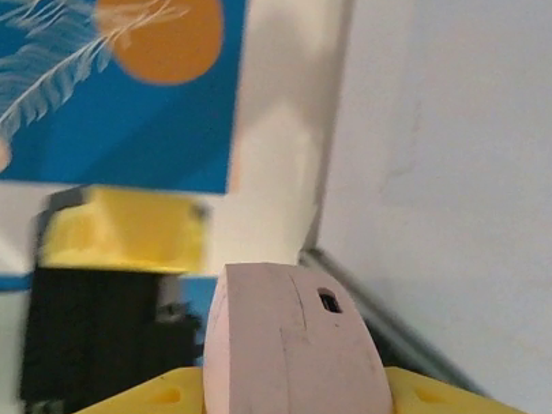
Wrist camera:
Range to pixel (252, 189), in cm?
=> Estimated at 78.2 centimetres.
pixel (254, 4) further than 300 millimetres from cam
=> yes
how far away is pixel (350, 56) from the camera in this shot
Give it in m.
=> The camera is 0.703 metres from pixel (350, 56).
